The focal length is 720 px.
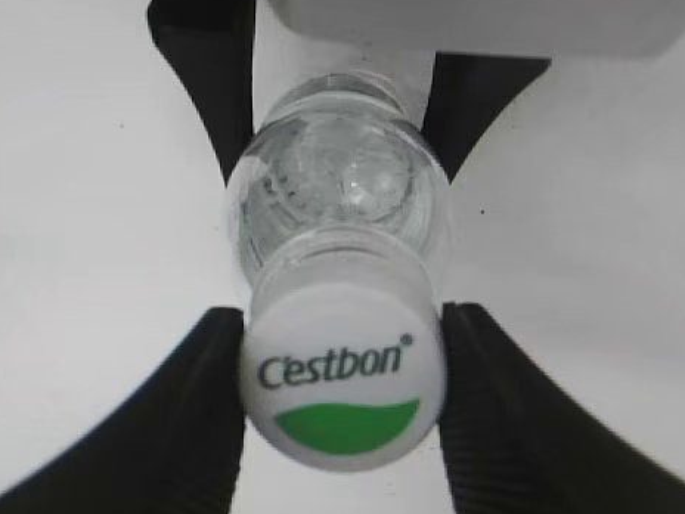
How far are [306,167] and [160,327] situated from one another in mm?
159

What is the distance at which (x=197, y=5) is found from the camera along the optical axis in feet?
0.58

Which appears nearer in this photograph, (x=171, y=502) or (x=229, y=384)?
(x=171, y=502)

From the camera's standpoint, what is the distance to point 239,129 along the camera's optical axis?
0.20m

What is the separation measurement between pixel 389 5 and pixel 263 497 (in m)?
0.27

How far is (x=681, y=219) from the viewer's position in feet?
0.96

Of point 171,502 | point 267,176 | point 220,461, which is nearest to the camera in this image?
point 171,502

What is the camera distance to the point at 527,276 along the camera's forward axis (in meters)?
0.30

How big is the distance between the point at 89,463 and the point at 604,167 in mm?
252

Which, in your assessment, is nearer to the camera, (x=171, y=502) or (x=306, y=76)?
(x=171, y=502)

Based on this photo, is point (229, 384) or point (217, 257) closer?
point (229, 384)

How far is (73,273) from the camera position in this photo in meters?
0.30

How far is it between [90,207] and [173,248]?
36mm

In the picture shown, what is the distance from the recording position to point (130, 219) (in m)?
0.29

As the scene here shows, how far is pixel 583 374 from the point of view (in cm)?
30.9

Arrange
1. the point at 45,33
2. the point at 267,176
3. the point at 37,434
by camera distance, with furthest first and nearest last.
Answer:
the point at 37,434 → the point at 45,33 → the point at 267,176

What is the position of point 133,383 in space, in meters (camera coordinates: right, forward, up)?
(-0.087, 0.310, -0.053)

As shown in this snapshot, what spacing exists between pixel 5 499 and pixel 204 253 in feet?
0.74

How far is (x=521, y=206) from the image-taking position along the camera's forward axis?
0.29 m

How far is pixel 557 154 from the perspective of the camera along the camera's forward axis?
0.934ft

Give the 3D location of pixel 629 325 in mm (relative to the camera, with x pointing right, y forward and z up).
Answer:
(119, 304, -28)

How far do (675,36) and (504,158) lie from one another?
0.18 metres

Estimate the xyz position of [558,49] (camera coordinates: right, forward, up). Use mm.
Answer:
(34, 111, 32)
